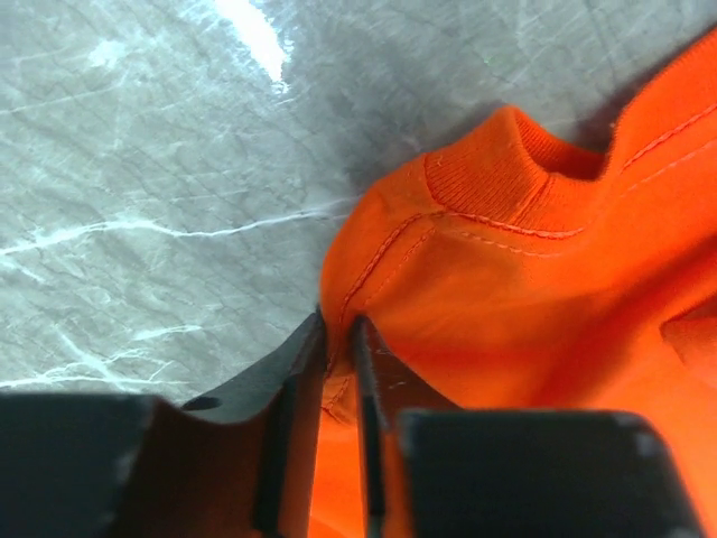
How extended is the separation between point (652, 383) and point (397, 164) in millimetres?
111

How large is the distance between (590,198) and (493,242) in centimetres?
2.5

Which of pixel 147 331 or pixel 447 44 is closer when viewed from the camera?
pixel 447 44

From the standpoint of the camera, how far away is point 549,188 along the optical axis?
0.103m

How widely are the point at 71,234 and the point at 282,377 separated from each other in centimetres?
9.4

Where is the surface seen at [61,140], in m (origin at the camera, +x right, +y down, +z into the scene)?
(-0.081, -0.036, 0.119)

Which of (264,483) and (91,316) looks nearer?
(264,483)

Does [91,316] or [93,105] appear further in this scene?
[91,316]

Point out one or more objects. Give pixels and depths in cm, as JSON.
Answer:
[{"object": "orange shirt", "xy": [504, 280], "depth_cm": 12.6}]

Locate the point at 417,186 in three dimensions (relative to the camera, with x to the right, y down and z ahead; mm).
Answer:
(15, -22, 112)

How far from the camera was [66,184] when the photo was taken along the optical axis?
0.126 meters

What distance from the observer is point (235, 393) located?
0.080 m

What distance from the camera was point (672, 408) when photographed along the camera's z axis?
0.153m

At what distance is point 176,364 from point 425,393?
120mm

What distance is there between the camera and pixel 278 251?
0.136 m

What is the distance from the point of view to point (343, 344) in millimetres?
142

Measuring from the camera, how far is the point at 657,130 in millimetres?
106

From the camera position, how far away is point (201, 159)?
12.0cm
